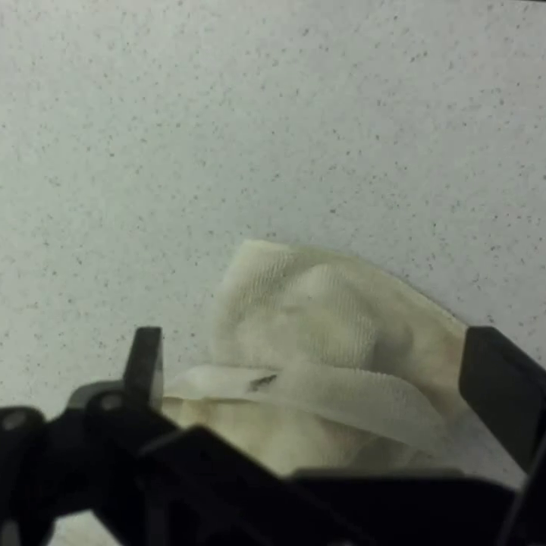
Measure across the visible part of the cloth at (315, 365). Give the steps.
Physical span ≈ 13.5 cm
Endpoints: (213, 311), (445, 433)
Apparent span = √((445 - 213)² + (433 - 311)²) = 262 px
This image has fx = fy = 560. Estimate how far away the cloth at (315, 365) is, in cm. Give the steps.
Depth = focal length · physical span / apparent span = 560 · 13.5 / 262 = 28.9 cm
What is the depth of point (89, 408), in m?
0.109
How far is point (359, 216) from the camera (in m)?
0.290
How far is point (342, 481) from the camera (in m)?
0.090
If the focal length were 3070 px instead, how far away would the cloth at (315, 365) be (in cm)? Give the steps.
Depth = focal length · physical span / apparent span = 3070 · 13.5 / 262 = 158.2 cm
